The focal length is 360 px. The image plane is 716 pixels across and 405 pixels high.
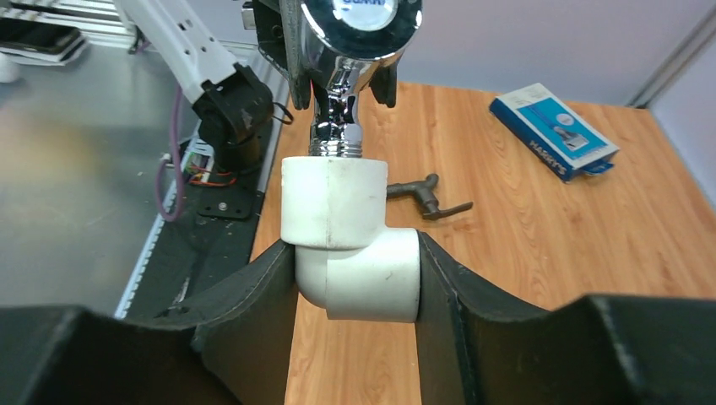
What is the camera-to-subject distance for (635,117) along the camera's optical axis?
2.311 ft

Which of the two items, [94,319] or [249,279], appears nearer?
[94,319]

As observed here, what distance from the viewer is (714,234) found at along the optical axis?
54.8cm

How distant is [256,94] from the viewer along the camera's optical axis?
43.4cm

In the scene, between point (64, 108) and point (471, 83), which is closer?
point (64, 108)

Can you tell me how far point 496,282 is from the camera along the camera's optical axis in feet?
1.530

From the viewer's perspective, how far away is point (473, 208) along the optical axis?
1.749 feet

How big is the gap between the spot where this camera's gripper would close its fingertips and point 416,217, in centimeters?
37.8

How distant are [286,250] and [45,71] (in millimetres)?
744

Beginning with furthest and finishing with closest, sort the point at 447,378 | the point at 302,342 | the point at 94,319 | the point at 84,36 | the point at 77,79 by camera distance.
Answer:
the point at 84,36, the point at 77,79, the point at 302,342, the point at 447,378, the point at 94,319

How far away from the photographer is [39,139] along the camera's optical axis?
0.527 metres

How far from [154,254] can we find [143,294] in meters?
0.051

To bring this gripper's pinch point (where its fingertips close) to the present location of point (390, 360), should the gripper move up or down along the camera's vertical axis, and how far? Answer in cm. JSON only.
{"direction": "down", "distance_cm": 15.9}

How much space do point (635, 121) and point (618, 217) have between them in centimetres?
27.2

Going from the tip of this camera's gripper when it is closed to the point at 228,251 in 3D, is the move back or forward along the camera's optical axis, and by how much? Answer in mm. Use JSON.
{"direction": "forward", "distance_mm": 302}

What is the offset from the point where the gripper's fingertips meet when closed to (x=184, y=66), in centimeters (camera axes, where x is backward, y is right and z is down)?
(-24.6, -18.1, -16.6)

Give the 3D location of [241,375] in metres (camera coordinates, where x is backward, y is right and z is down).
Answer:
(-0.074, -0.023, 0.036)

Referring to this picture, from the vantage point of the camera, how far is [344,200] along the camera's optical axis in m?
0.112

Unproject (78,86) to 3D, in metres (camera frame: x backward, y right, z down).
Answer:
(-0.600, -0.462, -0.191)

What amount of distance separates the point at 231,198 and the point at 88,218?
0.179 metres

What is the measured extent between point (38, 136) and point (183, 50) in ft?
1.057

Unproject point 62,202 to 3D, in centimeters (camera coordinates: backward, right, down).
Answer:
(-47.0, -38.2, 0.3)

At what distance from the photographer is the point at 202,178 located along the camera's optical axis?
51.1cm

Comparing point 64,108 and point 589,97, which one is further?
point 589,97

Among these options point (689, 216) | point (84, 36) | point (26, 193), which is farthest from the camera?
point (84, 36)

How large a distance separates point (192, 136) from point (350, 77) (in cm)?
52.8

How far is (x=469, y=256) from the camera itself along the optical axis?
1.591 feet
